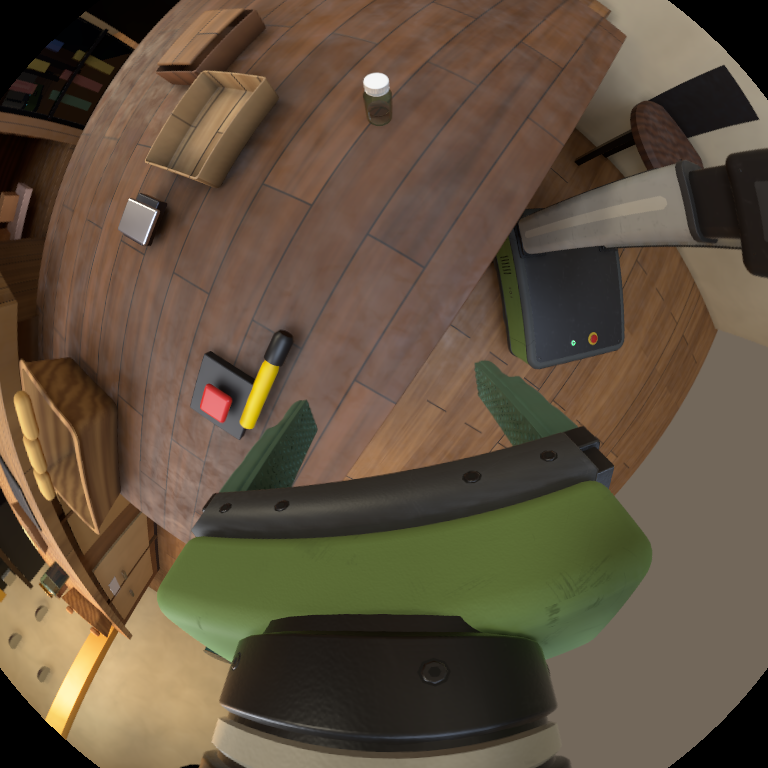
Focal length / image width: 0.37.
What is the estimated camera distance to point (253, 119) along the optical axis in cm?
23.1

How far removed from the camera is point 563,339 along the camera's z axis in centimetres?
88.1

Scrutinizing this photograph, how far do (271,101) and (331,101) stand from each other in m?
0.08

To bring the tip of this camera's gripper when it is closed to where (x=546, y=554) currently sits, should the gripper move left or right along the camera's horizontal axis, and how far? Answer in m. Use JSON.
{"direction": "right", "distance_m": 0.022}

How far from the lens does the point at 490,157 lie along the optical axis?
266 millimetres

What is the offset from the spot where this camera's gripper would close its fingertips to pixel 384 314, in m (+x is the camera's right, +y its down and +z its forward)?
(-0.005, -0.094, 0.158)

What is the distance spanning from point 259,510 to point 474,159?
40.0 centimetres

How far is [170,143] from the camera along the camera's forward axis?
0.750 ft

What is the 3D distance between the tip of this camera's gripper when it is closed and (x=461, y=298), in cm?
20.7

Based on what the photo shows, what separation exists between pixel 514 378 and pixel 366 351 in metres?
0.24

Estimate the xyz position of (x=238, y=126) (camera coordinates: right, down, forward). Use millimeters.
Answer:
(-180, -318, 221)

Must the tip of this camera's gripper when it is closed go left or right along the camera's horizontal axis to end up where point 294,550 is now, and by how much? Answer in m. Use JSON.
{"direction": "left", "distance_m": 0.025}

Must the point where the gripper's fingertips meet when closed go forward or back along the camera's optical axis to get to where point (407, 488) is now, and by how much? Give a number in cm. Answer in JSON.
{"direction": "back", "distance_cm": 11.8}

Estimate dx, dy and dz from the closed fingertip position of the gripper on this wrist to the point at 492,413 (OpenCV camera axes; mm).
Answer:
(55, 7, -32)

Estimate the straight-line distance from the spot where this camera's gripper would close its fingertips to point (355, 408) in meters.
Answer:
0.21

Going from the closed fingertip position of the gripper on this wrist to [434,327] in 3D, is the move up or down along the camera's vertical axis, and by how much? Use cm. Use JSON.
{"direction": "up", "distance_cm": 7.9}

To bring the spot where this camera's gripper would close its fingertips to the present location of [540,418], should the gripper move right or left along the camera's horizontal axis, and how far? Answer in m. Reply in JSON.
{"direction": "right", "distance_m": 0.053}

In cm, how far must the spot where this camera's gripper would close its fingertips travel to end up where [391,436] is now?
117.4

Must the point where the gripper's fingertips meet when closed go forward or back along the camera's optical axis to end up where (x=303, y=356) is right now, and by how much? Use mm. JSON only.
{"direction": "forward", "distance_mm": 179}

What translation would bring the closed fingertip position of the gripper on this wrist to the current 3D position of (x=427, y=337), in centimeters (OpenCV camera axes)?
(4.8, -6.7, 16.6)
